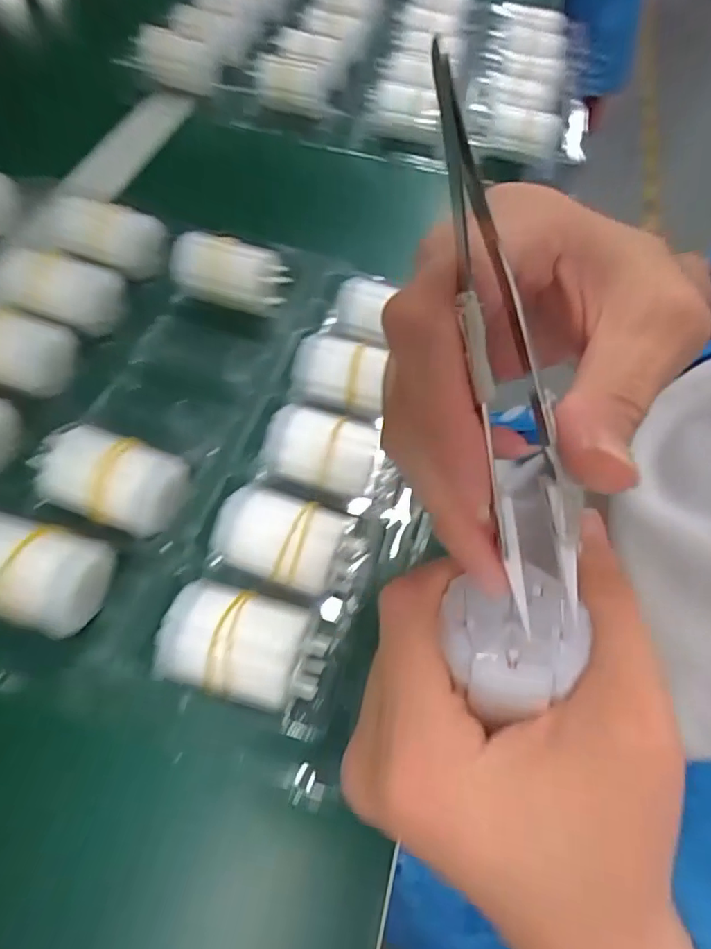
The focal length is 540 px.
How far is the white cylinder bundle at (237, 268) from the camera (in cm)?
33.5
